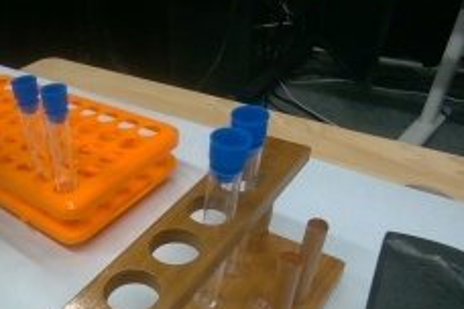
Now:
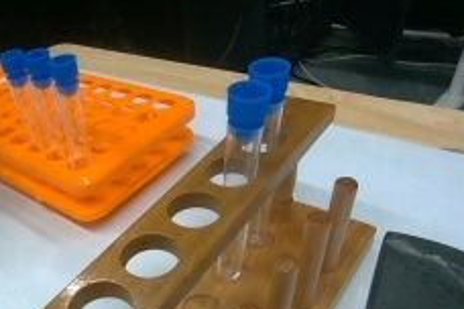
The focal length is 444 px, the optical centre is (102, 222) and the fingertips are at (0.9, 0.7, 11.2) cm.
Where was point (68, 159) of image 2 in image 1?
[54, 182]
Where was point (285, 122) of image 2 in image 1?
[264, 163]
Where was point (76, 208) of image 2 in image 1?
[60, 230]
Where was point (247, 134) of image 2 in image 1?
[227, 178]
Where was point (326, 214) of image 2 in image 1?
[298, 255]
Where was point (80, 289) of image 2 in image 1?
out of view
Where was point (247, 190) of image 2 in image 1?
[225, 229]
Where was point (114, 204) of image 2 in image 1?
[99, 226]
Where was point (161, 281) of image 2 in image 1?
out of view
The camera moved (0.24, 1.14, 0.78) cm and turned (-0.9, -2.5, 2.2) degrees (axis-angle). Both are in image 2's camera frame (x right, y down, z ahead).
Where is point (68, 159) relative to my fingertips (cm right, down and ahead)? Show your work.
In image 1: (54, 182)
Lens distortion: small
With the camera's turn undone = (54, 182) rotated by (0.9, 2.5, -2.2) degrees = (72, 177)
Disparity in y = 177 - 159 = 18 px
Pixels from centre = 177 - 222 = -45 px
Depth = (focal length · move down - pixels from centre · move ahead) / disparity = (444 · 1.14 - (-45) · 0.78) / 18 = (506.16 - (-35.1)) / 18 = 541.26 / 18 = 30.1 cm
Right of the camera = (x - centre x) · depth / focal length = (68 - 102) · 30.1 / 444 = -2.3 cm
Down from the camera = (y - centre y) · depth / focal length = (159 - 222) · 30.1 / 444 = -4.3 cm
From the fingertips = (right, down, depth) - fingertips = (-2.3, -4.3, 30.1) - (0.9, 0.7, 11.2) = (-3.2, -5.0, 18.9) cm
If I closed now, would that point be between the fingertips? no
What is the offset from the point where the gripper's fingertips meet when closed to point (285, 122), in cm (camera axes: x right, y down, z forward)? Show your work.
In image 1: (264, 163)
Lens distortion: small
With the camera's turn undone = (264, 163) rotated by (0.9, 2.5, -2.2) degrees = (284, 148)
Disparity in y = 148 - 122 = 26 px
Pixels from centre = 148 - 222 = -74 px
Depth = (focal length · move down - pixels from centre · move ahead) / disparity = (444 · 1.14 - (-74) · 0.78) / 26 = (506.16 - (-57.72)) / 26 = 563.88 / 26 = 21.7 cm
Right of the camera = (x - centre x) · depth / focal length = (285 - 102) · 21.7 / 444 = 8.9 cm
Down from the camera = (y - centre y) · depth / focal length = (122 - 222) · 21.7 / 444 = -4.9 cm
From the fingertips = (right, down, depth) - fingertips = (8.9, -4.9, 21.7) - (0.9, 0.7, 11.2) = (8.0, -5.6, 10.5) cm
If I closed now, would that point be between the fingertips? no
